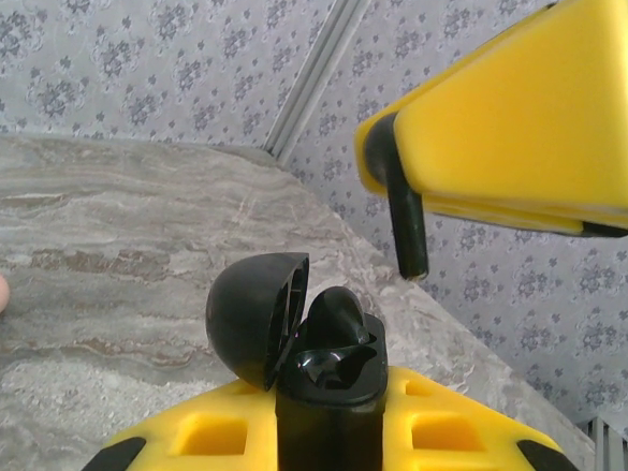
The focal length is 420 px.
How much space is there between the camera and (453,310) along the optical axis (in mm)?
718

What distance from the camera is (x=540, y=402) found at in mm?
574

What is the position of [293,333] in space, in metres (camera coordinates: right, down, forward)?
(-0.004, 0.018, 0.078)

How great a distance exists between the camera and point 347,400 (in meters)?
0.064

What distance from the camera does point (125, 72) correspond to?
54.3 centimetres

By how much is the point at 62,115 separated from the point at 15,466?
0.424 meters

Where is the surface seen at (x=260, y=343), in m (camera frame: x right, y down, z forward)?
(-0.008, 0.017, 0.064)

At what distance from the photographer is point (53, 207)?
40.7 centimetres

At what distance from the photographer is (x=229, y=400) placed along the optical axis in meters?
0.069

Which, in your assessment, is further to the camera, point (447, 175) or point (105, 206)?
point (105, 206)

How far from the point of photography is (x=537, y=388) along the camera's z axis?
2.158 ft

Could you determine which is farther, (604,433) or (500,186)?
(604,433)

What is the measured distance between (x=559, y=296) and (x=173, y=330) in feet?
1.812

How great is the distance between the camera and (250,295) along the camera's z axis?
6.6cm

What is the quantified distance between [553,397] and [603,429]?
7.2cm

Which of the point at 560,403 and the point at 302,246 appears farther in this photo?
the point at 560,403

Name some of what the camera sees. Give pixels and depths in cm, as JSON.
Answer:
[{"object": "charging case", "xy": [330, 394], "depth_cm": 6.6}]

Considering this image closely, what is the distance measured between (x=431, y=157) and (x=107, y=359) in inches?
12.60
